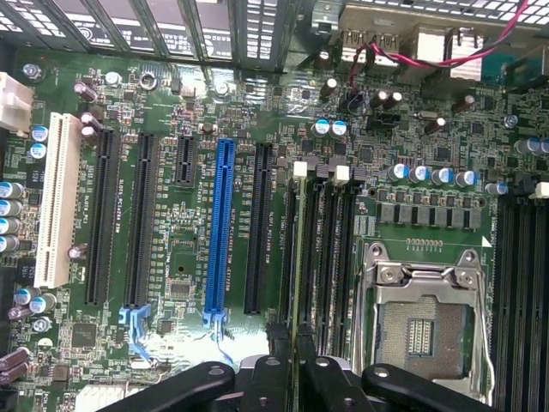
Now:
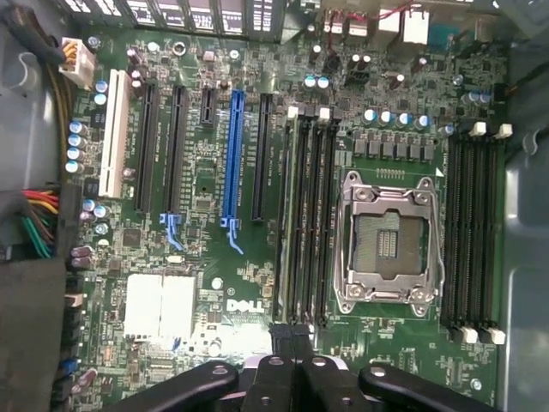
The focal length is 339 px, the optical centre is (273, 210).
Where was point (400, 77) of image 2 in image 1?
[440, 121]
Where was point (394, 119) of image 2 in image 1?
[430, 175]
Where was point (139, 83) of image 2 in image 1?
[91, 130]
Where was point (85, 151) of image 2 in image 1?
[20, 219]
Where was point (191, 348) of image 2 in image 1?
out of view
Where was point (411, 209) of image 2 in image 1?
[452, 295]
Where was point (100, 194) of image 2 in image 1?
[36, 285]
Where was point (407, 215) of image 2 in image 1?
[447, 302]
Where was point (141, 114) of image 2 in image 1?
[95, 170]
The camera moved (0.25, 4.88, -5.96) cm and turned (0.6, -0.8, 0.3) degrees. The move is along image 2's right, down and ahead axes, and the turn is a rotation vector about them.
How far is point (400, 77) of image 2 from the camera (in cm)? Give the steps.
Same point in image 1: (440, 121)
Lens distortion: small
Corrected for the turn = (440, 121) rotated by (-0.6, 0.8, -0.3) degrees = (445, 123)
Disparity in y = 123 - 77 = 46 px
Pixels from centre = 123 - 210 = -87 px
Depth = (focal length · move down - pixels from centre · move ahead) / disparity = (339 · 4.88 - (-87) · (-5.96)) / 46 = (1654.32 - 518.52) / 46 = 1135.8 / 46 = 24.7 cm
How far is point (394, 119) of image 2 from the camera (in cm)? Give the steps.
Same point in image 1: (430, 175)
Lens distortion: small
Corrected for the turn = (430, 175) rotated by (-0.6, 0.8, -0.3) degrees = (435, 178)
Disparity in y = 178 - 119 = 59 px
Pixels from centre = 178 - 210 = -32 px
Depth = (focal length · move down - pixels from centre · move ahead) / disparity = (339 · 4.88 - (-32) · (-5.96)) / 59 = (1654.32 - 190.72) / 59 = 1463.6 / 59 = 24.8 cm
